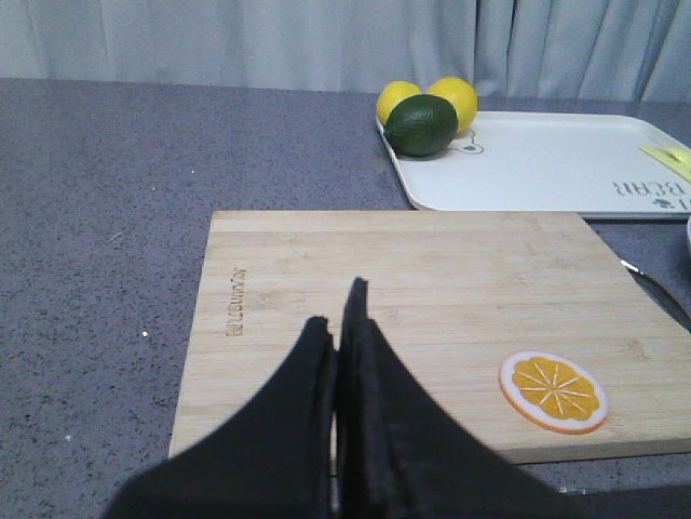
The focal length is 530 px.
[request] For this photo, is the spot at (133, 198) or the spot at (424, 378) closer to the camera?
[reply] the spot at (424, 378)
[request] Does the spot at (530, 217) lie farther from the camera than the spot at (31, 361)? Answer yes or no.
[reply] yes
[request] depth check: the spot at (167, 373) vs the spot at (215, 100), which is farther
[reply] the spot at (215, 100)
